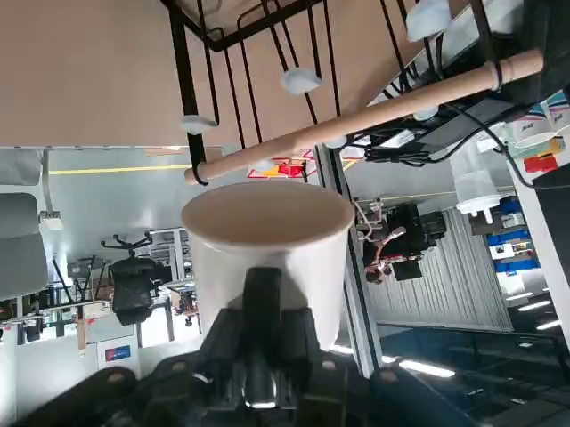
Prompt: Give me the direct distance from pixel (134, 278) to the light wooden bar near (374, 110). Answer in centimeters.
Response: About 513.6 centimeters apart.

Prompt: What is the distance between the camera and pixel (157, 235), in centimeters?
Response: Its depth is about 454.8 centimeters.

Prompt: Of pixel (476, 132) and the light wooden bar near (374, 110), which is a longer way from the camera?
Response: The more distant is pixel (476, 132).

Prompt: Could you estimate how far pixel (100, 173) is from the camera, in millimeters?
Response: That's 2544 millimeters.

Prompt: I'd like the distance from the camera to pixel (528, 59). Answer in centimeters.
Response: It's roughly 19.6 centimeters from the lens.

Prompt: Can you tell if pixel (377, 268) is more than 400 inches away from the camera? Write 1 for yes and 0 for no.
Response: 0

